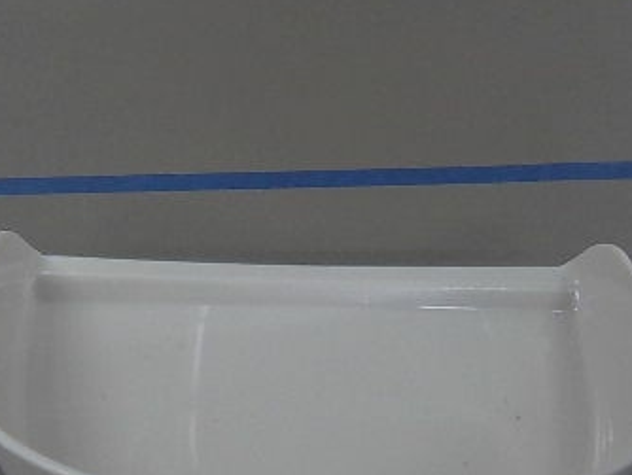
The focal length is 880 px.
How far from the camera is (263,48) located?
0.456 m

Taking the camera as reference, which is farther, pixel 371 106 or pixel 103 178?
pixel 371 106

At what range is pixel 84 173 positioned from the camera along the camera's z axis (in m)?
0.407

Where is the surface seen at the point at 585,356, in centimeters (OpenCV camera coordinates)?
(10.0, 4.4, 33.0)

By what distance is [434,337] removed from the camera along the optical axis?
34.0 cm

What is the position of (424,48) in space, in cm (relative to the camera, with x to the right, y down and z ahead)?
(5.6, -9.7, 45.7)

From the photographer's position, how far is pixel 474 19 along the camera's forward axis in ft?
1.541

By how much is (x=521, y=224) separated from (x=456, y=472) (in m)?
0.130

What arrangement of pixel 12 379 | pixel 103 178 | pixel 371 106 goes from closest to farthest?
pixel 12 379
pixel 103 178
pixel 371 106

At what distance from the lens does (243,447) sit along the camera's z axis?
0.310 m

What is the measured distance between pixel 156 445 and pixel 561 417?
0.479ft

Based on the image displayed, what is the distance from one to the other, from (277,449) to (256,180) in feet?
0.462

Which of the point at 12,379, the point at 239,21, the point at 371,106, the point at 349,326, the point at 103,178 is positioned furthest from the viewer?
the point at 239,21

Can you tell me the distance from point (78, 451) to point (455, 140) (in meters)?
0.225

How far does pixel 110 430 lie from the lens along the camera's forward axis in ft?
1.020

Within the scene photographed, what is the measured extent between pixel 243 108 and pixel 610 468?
266mm

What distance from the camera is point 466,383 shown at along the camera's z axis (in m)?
0.330

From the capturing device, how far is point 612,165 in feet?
1.361

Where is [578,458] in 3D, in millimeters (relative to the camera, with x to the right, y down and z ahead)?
(92, 78, 310)

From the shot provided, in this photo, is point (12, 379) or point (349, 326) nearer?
point (12, 379)

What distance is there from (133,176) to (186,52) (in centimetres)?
8.4

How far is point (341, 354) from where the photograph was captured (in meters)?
0.334

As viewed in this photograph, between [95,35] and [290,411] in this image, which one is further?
[95,35]
